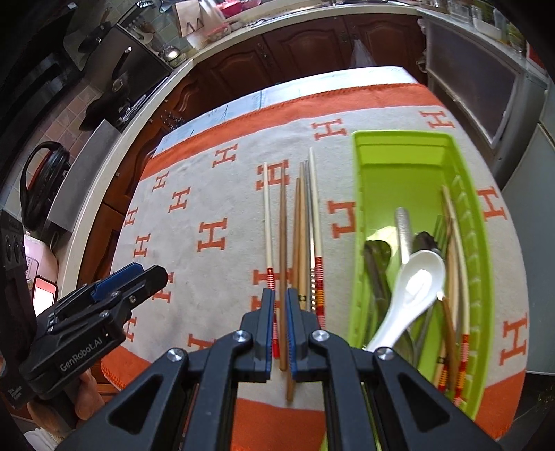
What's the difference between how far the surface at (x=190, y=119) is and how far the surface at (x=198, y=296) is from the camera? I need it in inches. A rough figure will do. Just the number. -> 19
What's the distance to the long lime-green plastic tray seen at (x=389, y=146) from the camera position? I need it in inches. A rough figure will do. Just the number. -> 7
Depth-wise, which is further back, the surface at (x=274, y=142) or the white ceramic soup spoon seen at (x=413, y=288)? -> surface at (x=274, y=142)
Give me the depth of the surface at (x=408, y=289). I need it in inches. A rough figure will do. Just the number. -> 6
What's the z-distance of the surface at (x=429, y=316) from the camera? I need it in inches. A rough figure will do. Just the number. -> 5
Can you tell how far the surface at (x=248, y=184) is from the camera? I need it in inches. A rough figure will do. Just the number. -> 11
